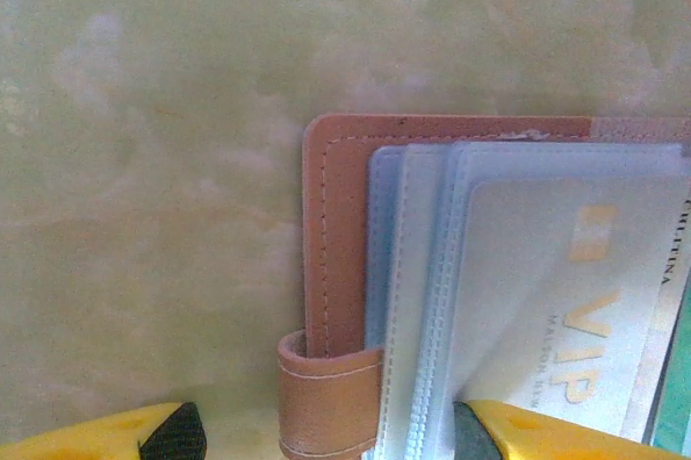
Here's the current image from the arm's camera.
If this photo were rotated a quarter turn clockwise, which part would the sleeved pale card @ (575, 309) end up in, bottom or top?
bottom

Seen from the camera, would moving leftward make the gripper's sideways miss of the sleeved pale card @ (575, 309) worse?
yes

